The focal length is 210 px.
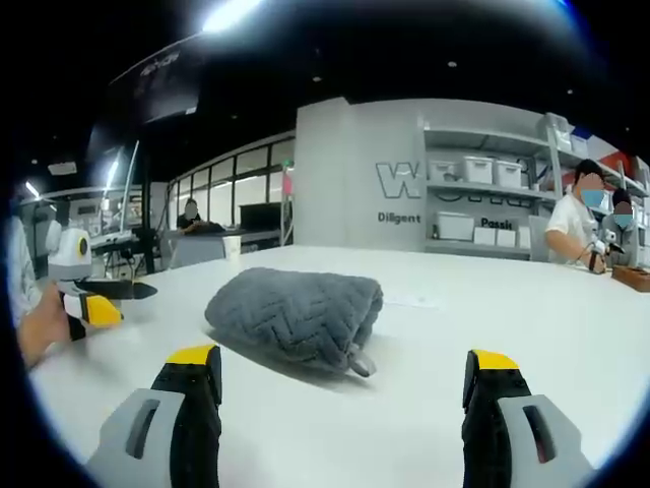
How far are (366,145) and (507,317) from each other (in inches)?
107.74

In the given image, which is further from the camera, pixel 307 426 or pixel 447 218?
pixel 447 218

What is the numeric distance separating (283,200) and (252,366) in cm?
270.8

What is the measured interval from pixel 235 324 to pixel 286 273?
9.0cm

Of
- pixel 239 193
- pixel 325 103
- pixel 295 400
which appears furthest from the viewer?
pixel 239 193

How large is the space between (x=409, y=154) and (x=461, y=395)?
2.726 metres

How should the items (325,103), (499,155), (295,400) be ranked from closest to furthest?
(295,400) < (499,155) < (325,103)

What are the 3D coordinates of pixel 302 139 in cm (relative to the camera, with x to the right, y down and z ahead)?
(-48.7, -160.4, 270.3)

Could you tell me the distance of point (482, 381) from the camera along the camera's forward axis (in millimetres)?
67

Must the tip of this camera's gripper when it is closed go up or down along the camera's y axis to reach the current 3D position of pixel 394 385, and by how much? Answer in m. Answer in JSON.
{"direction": "down", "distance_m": 0.063}

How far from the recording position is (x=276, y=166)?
12.013 feet

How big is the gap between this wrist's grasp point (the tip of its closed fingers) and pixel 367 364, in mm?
52

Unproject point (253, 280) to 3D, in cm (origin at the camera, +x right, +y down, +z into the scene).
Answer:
(-10.2, 3.3, 24.8)

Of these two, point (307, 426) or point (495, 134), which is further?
point (495, 134)

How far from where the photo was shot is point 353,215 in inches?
107.06

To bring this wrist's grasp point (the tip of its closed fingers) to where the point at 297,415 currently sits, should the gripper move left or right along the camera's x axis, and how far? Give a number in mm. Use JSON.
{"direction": "left", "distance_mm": 41}

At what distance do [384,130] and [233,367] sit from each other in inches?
114.82

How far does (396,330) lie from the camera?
26.1 centimetres

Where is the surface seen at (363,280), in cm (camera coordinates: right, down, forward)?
(2.8, 2.8, 22.3)

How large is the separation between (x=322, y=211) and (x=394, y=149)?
123.9 centimetres

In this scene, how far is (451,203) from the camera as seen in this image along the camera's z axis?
7.350 ft

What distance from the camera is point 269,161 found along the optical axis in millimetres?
3695

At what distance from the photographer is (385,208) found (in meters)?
2.572

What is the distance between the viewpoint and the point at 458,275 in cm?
52.6

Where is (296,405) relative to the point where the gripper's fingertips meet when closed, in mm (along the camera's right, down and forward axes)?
(-44, 66, 11)

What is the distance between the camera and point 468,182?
5.200 feet
